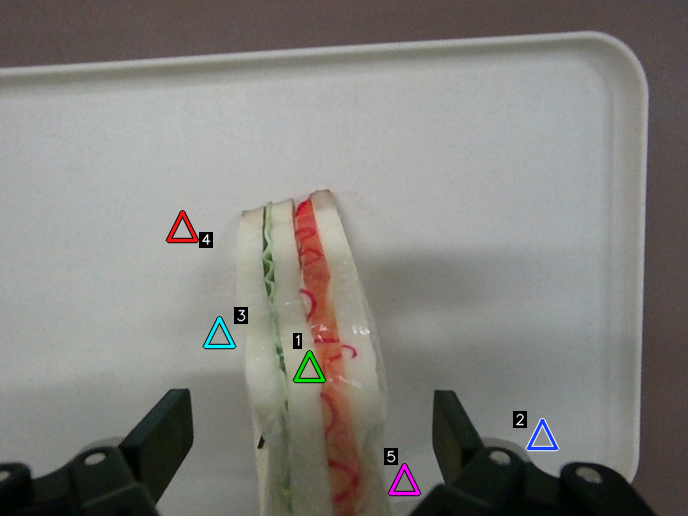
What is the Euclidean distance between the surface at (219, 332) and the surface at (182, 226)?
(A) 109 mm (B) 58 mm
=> B
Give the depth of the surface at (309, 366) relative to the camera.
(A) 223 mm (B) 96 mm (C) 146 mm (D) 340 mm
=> C
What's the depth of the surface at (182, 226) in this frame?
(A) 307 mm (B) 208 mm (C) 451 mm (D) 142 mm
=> B
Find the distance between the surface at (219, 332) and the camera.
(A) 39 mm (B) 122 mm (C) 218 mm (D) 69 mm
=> C
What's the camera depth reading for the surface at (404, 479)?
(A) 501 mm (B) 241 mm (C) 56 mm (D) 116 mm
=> B
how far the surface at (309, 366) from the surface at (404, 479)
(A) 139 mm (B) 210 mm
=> A
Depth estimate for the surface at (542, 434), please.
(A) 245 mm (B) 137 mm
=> A
